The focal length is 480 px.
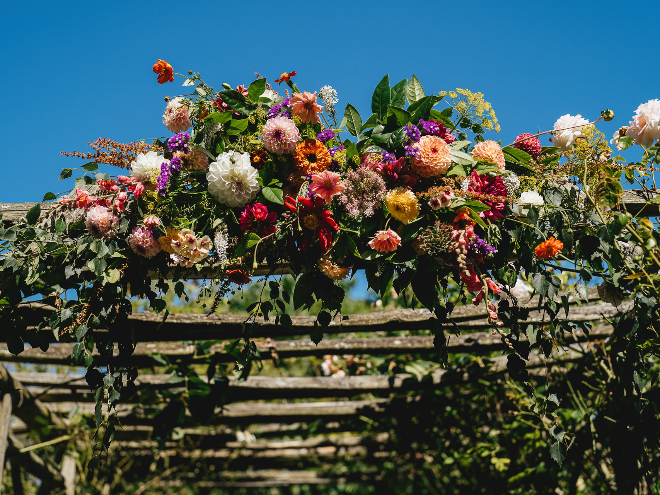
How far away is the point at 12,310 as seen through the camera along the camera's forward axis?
181 cm

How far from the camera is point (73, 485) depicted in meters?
4.36

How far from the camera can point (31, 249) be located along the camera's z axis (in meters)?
1.68

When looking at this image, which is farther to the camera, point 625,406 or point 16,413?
point 16,413

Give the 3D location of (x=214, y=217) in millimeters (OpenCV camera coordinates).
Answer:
(-380, -99, 1571)

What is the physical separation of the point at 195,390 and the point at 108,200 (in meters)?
1.88

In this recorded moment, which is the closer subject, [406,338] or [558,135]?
[558,135]

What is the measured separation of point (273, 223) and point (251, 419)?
10.8 feet

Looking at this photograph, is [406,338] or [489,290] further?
[406,338]

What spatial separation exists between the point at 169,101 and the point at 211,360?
1.92m

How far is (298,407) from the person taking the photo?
13.6 ft

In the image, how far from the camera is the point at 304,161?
154cm

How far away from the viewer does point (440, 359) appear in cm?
172

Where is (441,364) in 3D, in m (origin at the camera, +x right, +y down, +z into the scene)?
(0.44, 0.46, 1.87)

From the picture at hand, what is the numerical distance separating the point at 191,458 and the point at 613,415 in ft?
12.7

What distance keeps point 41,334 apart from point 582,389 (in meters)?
3.26

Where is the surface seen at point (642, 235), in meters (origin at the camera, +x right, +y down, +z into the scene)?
(0.91, -0.04, 1.39)

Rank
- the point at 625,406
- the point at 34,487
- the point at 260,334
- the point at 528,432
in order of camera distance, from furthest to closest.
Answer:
1. the point at 34,487
2. the point at 528,432
3. the point at 260,334
4. the point at 625,406

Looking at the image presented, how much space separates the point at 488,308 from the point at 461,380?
6.82 feet

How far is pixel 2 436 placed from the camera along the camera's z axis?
3.05 meters

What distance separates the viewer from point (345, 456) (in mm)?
5087

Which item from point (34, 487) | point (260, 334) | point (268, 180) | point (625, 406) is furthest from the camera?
point (34, 487)

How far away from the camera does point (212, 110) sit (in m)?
1.64
